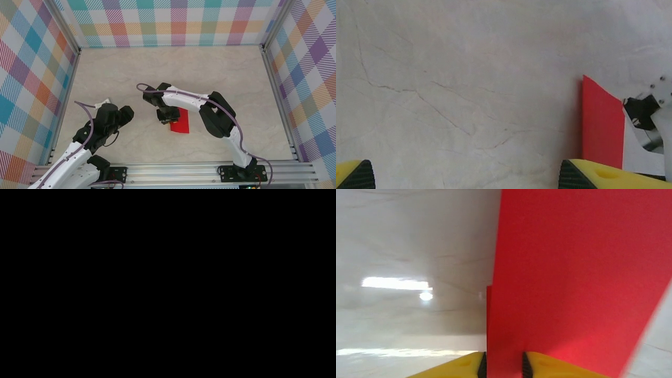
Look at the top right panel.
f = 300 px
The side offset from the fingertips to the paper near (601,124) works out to 15.3 centimetres to the right.
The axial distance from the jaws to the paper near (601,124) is 19.6 centimetres.
